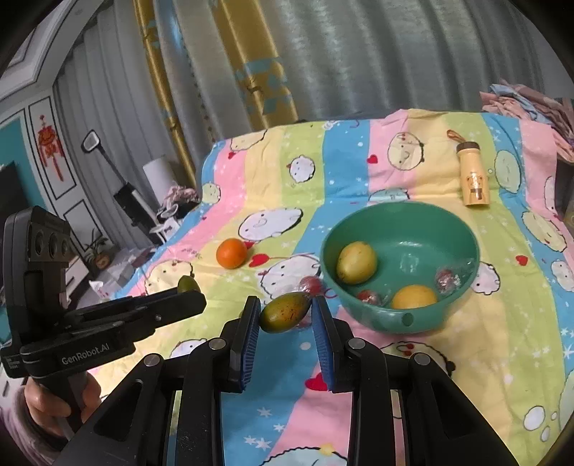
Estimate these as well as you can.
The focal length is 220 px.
Q: Give me the direct distance from the yellow-green lemon located at column 356, row 262 to the yellow-orange fruit located at column 414, row 296.
A: They're about 98 millimeters apart.
Q: Tell me the distance from the camera to the bowl located at column 423, row 229.
A: 298 millimeters, roughly.
Q: Need to know if the surface at column 268, row 152 is further from the camera than the yellow-green lemon located at column 356, row 262. (yes/no)
A: Yes.
Q: From the camera, how far is the yellow-orange fruit located at column 414, row 296?
A: It's roughly 206 millimeters from the lens.
Q: What's the depth of the surface at column 300, row 106 in this frame?
A: The surface at column 300, row 106 sits about 864 millimeters away.
Q: For this image, determine the depth of the surface at column 287, row 289.
A: About 345 millimeters.
Q: Let me know whether the surface at column 191, row 207 is farther from the camera than 400 millimeters. (yes/no)
A: Yes.
Q: What is the distance between the bowl located at column 423, row 229 and the surface at column 268, row 152, measured point to point?
A: It comes to 475 millimeters.
